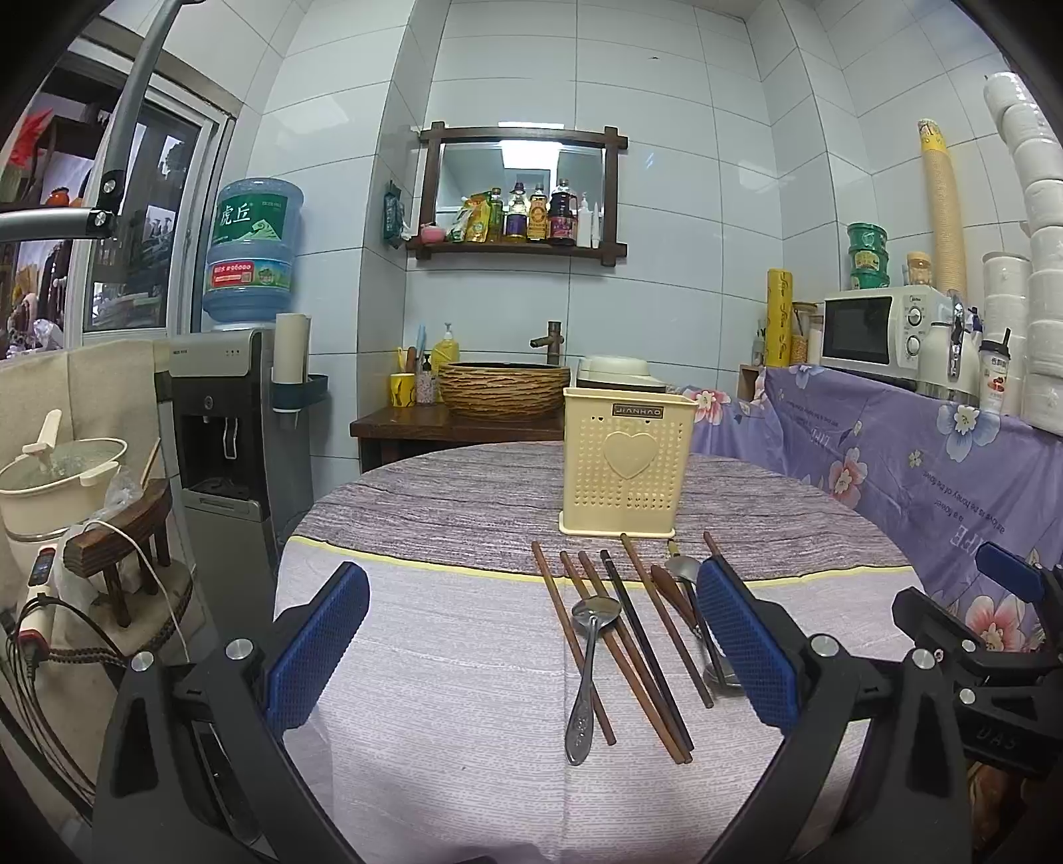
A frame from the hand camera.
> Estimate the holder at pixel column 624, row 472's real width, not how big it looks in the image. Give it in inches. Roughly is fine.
I'd estimate 5 inches.
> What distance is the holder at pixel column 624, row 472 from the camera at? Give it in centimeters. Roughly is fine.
Its depth is about 42 centimeters.
